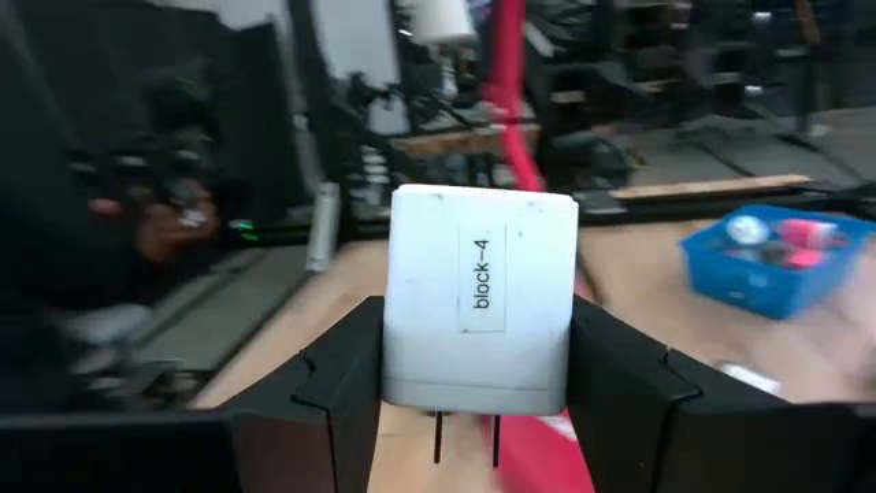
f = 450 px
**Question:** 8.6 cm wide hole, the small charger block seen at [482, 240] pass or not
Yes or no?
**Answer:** Yes

